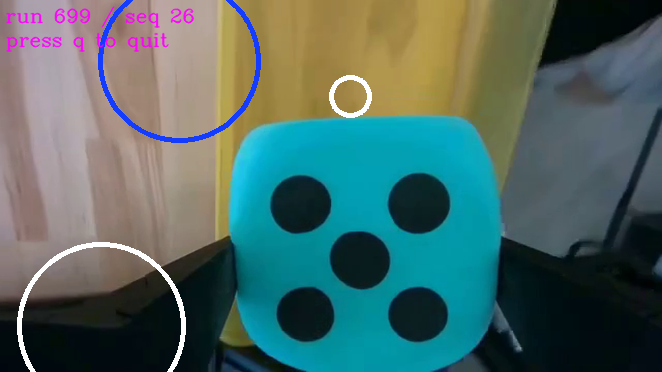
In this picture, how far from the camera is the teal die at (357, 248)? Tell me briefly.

3.7 inches, roughly.

